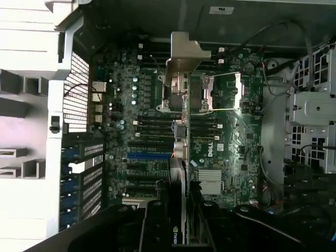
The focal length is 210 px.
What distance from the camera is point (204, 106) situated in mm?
371

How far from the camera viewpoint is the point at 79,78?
30.4cm

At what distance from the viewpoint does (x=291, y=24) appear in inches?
11.55

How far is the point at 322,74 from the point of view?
0.318 meters

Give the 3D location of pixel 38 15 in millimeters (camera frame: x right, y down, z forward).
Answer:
(-248, -219, 393)

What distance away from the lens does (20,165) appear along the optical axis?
1.258 feet

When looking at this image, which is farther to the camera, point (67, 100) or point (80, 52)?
point (80, 52)

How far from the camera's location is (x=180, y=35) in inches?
4.68

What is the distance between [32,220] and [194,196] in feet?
1.321

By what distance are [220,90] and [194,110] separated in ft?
0.203

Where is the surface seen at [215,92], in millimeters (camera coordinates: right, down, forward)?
(87, -66, 376)

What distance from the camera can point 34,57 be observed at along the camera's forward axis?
1.287 feet

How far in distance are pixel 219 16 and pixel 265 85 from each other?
16.7 cm

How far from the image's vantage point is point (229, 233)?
0.080 m

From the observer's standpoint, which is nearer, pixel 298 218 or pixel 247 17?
pixel 247 17

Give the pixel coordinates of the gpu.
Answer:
(180, 138)

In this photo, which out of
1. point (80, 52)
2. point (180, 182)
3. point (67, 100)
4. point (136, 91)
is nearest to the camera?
point (180, 182)

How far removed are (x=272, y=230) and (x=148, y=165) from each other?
0.300 metres
